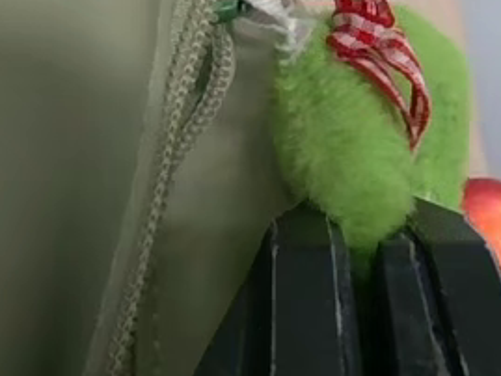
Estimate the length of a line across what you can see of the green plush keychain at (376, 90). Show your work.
Real size ≈ 2.9 cm
Edges: (274, 90), (468, 90)
Size in pixels = 468 − 274 = 194 px
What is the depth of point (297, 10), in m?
0.10
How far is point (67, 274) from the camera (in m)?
0.08
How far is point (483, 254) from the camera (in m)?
0.08
